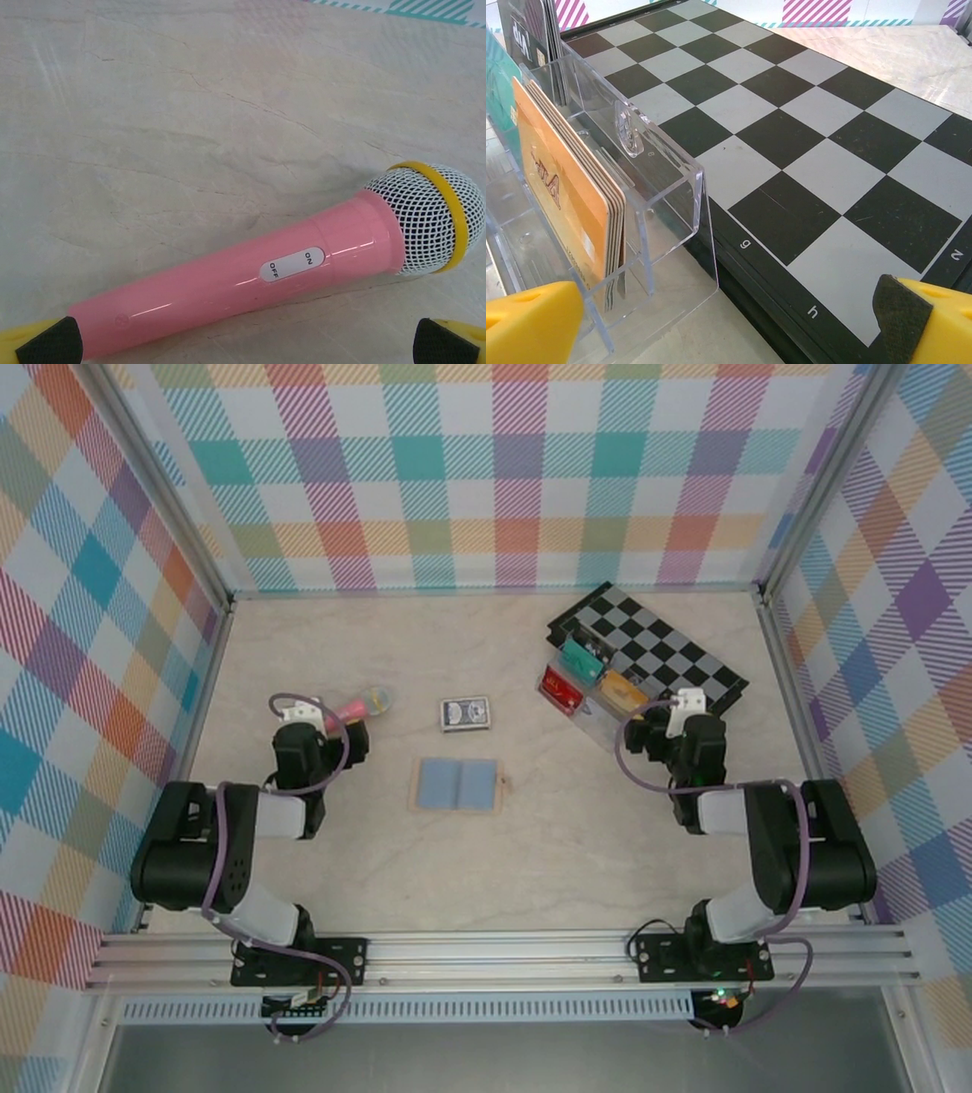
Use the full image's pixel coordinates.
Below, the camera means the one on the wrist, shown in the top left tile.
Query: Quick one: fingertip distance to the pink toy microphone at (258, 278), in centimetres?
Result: 4.0 cm.
